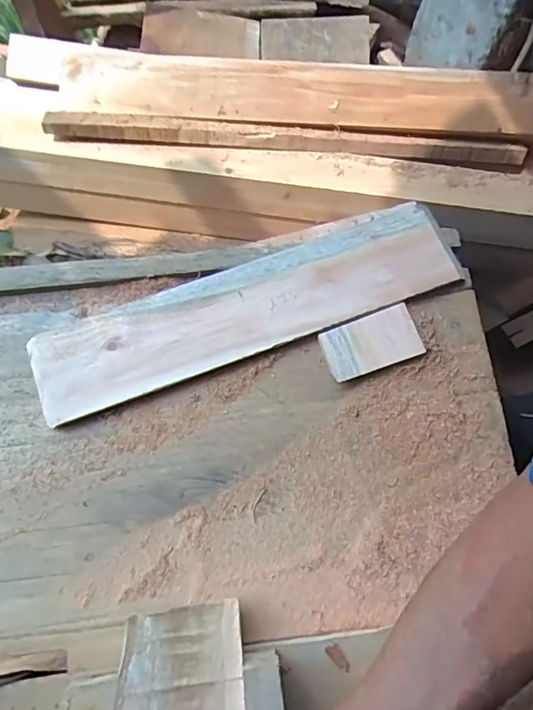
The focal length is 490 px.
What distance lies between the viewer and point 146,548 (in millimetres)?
468

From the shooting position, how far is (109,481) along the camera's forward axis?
48.8 centimetres

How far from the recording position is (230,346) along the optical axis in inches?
20.06

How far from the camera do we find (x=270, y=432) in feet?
1.643

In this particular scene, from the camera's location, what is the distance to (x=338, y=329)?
51.8 centimetres

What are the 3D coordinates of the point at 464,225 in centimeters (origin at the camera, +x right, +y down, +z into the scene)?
(28.5, -18.7, 69.8)

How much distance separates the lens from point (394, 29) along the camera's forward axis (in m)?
0.988

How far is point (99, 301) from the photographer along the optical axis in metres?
0.556

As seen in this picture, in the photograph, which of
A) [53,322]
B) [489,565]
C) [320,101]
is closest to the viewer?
[489,565]

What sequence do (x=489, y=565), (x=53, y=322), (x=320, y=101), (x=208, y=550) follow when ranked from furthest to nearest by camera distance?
(x=320, y=101) > (x=53, y=322) > (x=208, y=550) > (x=489, y=565)

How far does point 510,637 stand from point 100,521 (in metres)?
0.363

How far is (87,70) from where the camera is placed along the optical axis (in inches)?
27.43

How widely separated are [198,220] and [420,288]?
390mm

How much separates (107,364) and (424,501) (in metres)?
0.351

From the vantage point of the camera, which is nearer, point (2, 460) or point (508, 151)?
point (2, 460)

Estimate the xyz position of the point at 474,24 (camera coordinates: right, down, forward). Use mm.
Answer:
(318, -506, 742)

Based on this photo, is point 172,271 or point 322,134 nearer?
point 172,271

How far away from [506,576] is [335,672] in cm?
22.4

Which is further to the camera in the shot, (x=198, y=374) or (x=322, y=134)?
(x=322, y=134)

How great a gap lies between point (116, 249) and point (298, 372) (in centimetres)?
43.8

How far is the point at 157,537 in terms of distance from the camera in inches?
18.57

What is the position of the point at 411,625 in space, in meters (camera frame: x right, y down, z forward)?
(0.088, 0.165, 0.295)

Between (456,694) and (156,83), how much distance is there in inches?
30.49
